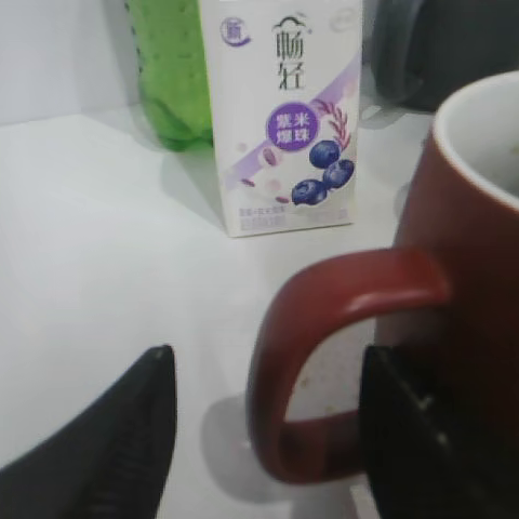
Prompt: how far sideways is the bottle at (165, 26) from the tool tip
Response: Left 1.8 in

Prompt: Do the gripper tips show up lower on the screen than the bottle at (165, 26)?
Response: Yes

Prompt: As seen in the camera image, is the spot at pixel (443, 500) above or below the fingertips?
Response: Below

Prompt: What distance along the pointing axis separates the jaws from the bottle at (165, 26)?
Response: About 6.9 in

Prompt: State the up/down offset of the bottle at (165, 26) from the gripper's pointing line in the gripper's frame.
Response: Up 3.2 in

